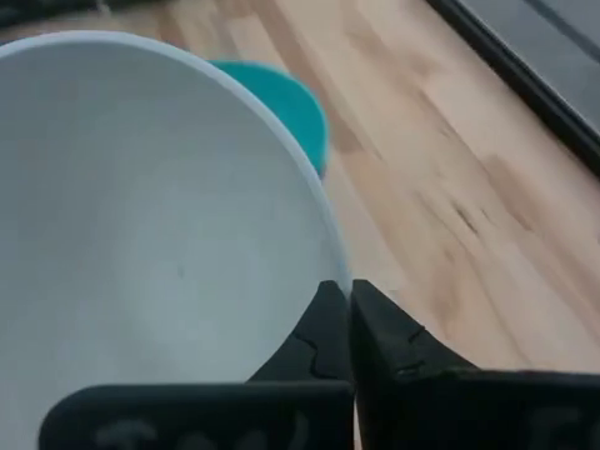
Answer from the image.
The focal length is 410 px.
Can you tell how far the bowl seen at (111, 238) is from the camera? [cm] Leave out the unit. 14.5
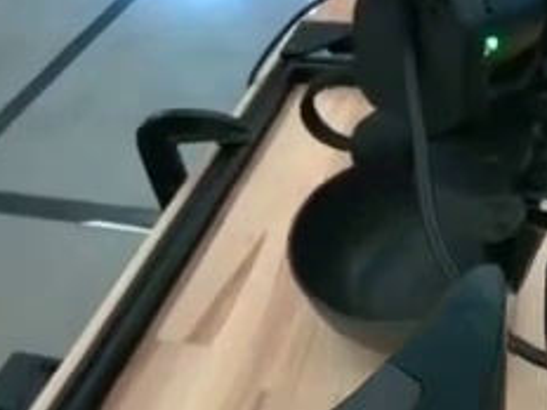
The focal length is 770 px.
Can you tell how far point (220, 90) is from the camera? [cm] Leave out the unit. 237.2
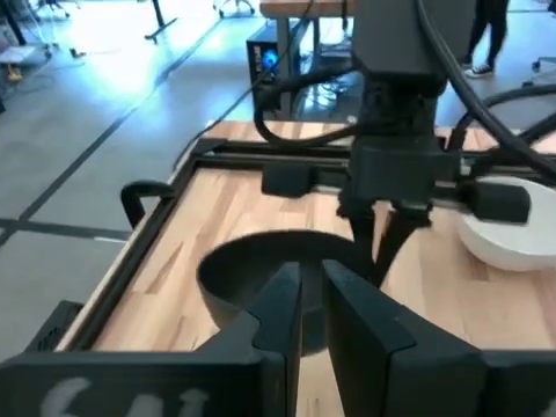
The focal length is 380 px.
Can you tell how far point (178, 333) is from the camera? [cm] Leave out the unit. 47.1
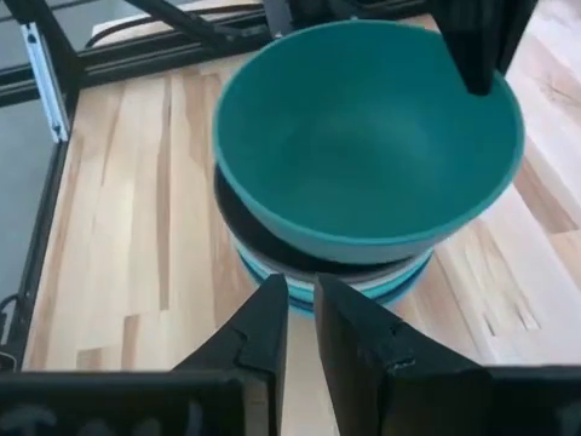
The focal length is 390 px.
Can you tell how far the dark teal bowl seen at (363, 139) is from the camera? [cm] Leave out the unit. 27.6
